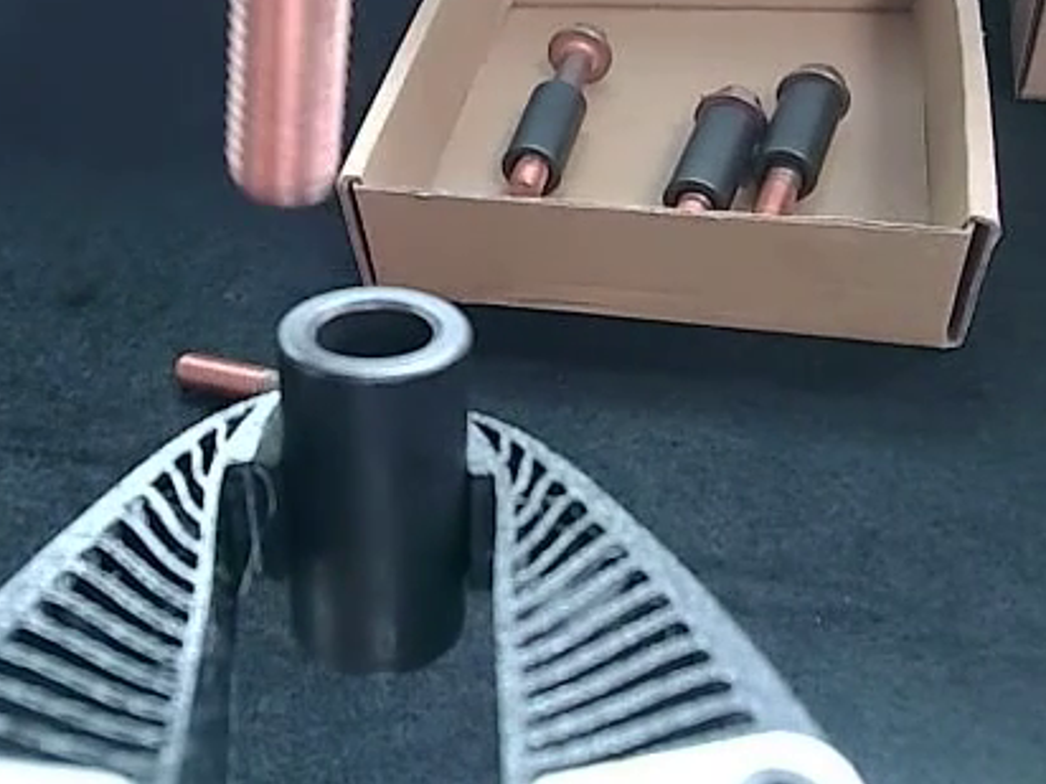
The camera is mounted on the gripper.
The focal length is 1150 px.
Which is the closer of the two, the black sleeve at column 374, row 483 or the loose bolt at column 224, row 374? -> the black sleeve
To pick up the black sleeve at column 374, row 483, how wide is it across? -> 0.020 m
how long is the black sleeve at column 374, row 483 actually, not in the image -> 0.042 m
